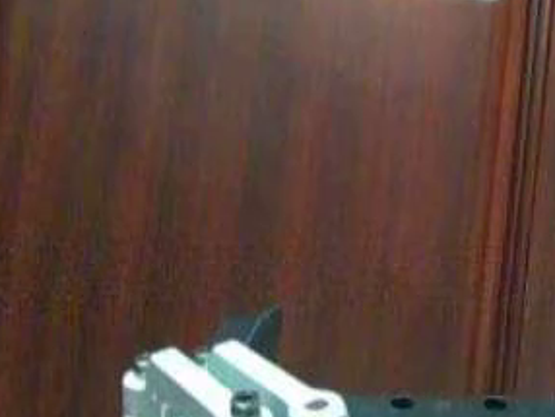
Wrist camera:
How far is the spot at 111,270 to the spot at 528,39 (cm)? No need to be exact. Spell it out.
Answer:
Thirty-four centimetres.
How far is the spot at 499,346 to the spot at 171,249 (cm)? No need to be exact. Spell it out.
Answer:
Twenty-five centimetres.
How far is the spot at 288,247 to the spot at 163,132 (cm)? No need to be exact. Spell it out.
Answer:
Eleven centimetres.
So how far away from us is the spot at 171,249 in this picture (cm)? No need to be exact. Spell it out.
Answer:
Forty-nine centimetres.
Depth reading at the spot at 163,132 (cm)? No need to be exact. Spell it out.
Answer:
Forty-nine centimetres.
